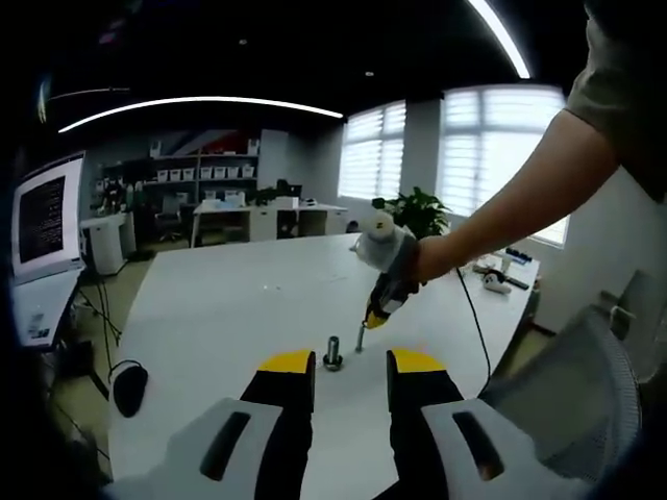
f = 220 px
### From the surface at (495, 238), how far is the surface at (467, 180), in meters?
2.563

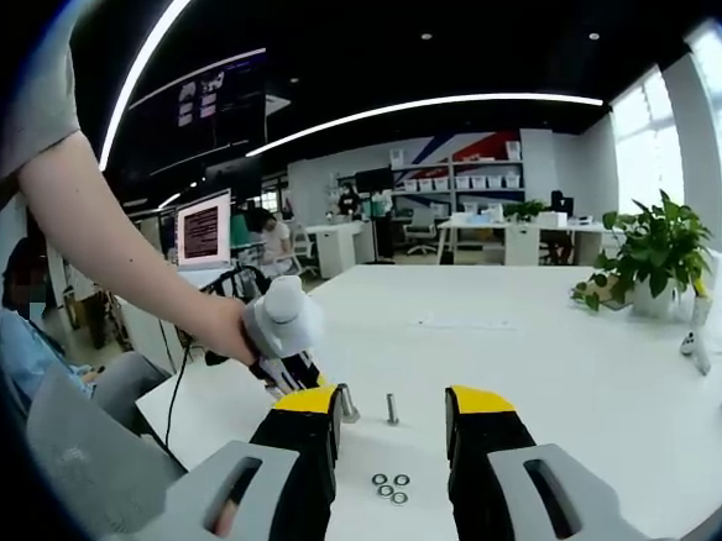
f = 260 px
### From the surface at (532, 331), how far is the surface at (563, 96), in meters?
4.213

